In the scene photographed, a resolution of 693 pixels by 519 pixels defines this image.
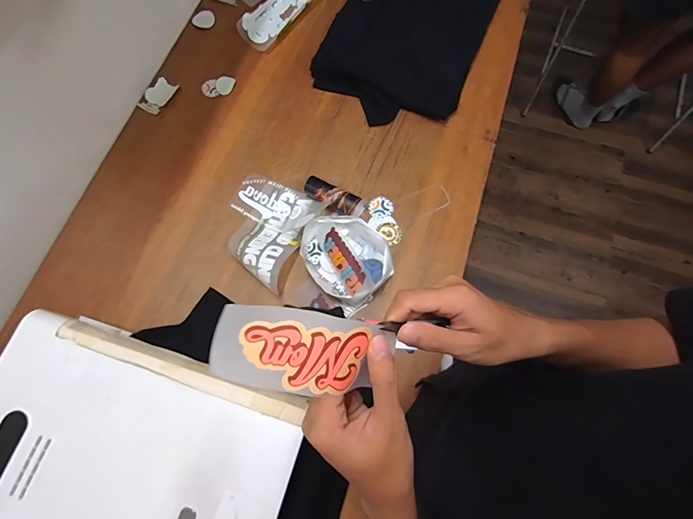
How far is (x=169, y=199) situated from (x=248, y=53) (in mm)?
467

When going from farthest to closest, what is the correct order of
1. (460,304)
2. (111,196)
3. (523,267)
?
1. (523,267)
2. (111,196)
3. (460,304)

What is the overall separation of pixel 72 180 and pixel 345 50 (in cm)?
72.6

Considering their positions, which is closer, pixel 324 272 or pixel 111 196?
pixel 324 272

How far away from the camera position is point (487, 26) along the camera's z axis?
40.08 inches

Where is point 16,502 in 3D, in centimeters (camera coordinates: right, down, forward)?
(-46.6, 34.4, 52.0)

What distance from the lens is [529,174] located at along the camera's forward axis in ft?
5.701

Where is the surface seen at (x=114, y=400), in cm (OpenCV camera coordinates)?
(-36.0, 21.9, 57.2)

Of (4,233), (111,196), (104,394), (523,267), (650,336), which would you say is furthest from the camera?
(523,267)

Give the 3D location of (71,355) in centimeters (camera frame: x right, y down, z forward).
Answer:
(-43.7, 15.2, 58.6)

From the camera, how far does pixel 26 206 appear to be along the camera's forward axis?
80.9cm

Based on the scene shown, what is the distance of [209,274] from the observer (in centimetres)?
80.9

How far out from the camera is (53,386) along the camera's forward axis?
0.574 m

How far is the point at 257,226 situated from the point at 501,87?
704 mm

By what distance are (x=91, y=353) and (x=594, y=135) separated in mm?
2147

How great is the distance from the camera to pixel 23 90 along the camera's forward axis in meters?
0.794

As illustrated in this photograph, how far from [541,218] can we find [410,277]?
1.181m

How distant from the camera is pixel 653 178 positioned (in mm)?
1756

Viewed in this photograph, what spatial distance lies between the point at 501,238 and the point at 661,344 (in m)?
1.353

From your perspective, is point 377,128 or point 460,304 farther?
point 377,128

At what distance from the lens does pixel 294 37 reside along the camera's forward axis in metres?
1.016

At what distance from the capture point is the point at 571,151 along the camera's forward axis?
1756 millimetres

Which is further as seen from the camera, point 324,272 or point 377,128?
point 377,128
